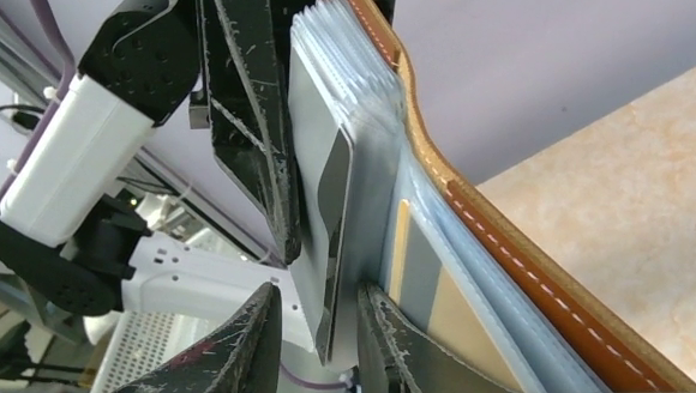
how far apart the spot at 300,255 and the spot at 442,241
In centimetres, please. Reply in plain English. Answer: The direct distance between the spot at 300,255 and the spot at 442,241 works out to 7.2cm.
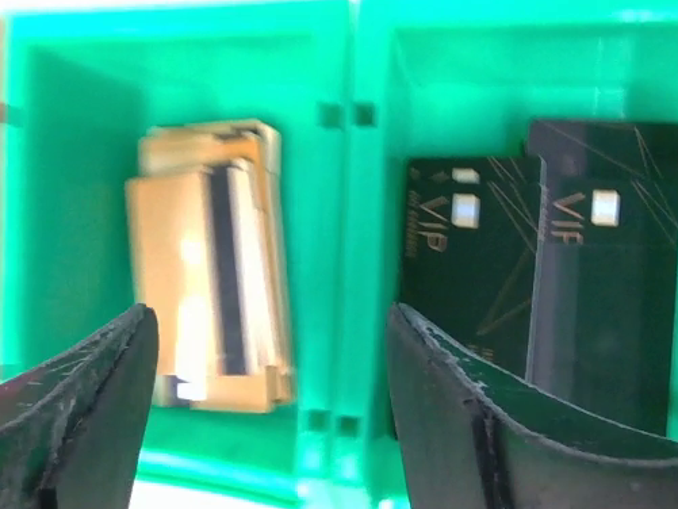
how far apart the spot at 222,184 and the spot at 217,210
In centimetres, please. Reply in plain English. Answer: The direct distance between the spot at 222,184 and the spot at 217,210 works out to 1.1cm.
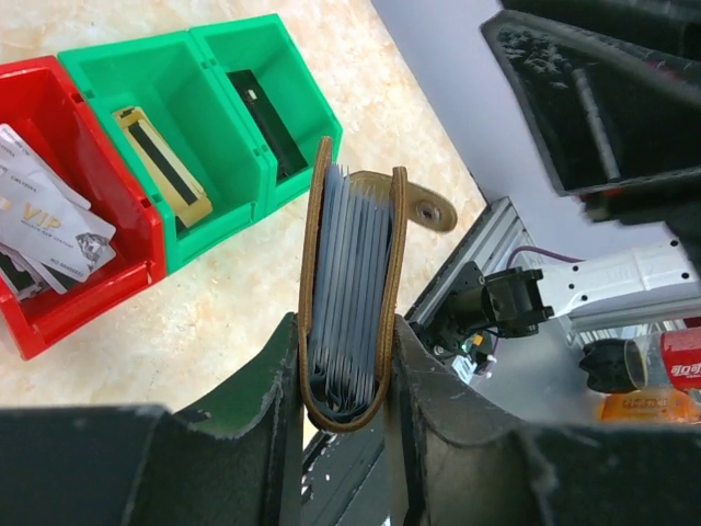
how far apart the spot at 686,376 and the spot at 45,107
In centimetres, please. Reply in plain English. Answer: The direct distance between the spot at 686,376 and the spot at 45,107 works out to 96.3cm.
